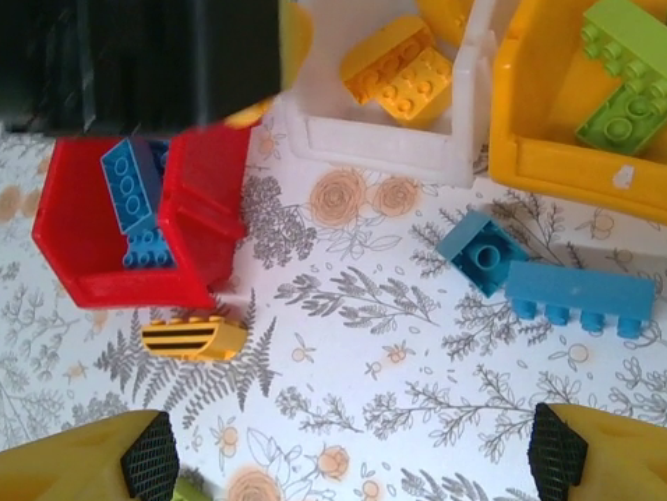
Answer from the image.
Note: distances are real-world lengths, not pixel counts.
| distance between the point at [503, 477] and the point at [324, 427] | 102 millimetres |
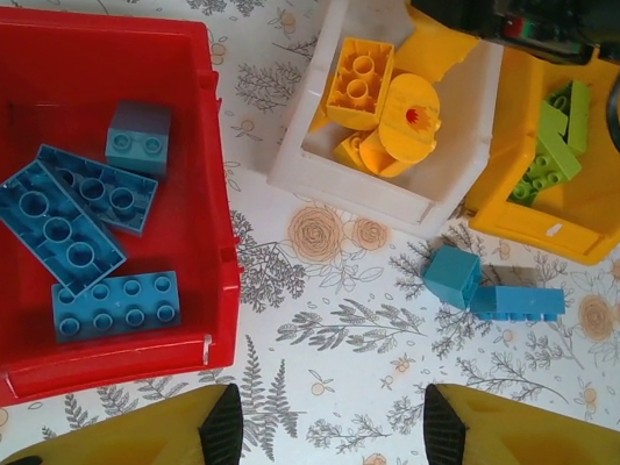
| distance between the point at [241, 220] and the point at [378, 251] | 101 millimetres |
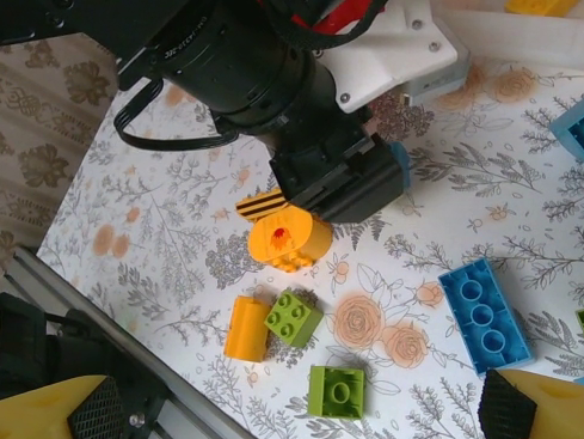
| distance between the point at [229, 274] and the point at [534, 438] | 368 millimetres |
